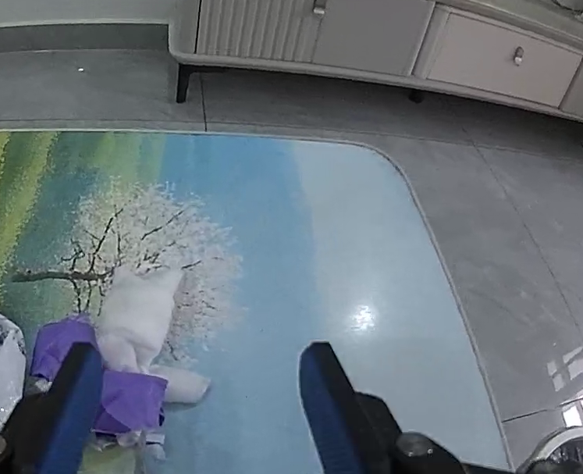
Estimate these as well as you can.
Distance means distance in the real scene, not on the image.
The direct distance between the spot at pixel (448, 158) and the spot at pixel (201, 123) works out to 671 millimetres.
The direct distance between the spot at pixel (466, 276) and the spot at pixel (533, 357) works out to 227 millimetres.
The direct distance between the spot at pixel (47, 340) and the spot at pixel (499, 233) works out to 1112 millimetres.
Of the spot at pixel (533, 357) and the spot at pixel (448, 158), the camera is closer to the spot at pixel (533, 357).
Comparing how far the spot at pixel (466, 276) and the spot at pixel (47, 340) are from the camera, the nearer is the spot at pixel (47, 340).
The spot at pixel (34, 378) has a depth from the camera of 165 millimetres.
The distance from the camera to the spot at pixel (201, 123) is 1119 millimetres.
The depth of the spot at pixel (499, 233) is 1102 millimetres.
